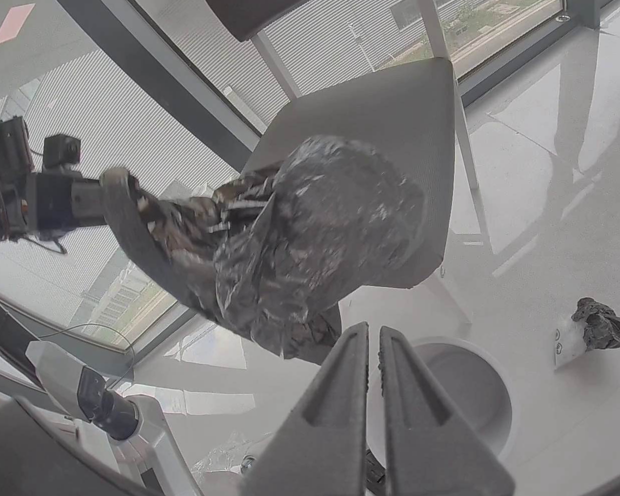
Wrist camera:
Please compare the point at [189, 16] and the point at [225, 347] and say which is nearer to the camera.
the point at [189, 16]
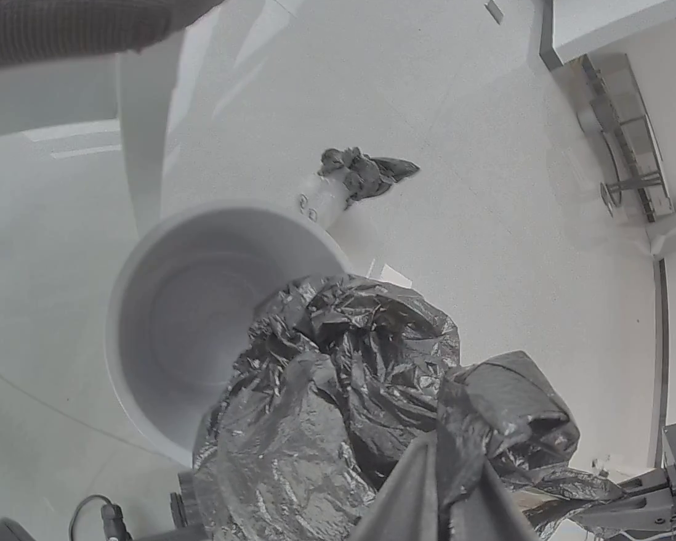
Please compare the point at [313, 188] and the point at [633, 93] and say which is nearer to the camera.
the point at [313, 188]
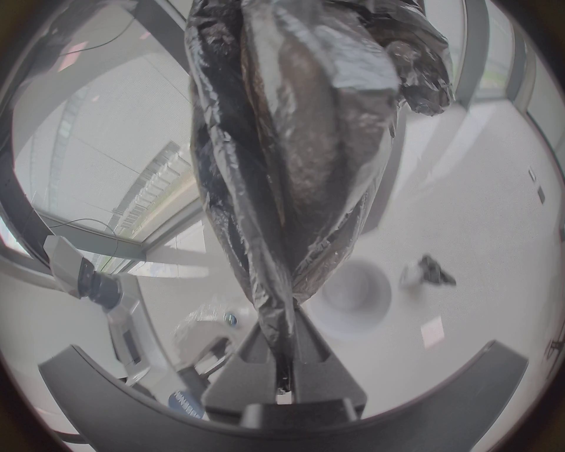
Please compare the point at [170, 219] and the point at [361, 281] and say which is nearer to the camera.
the point at [361, 281]
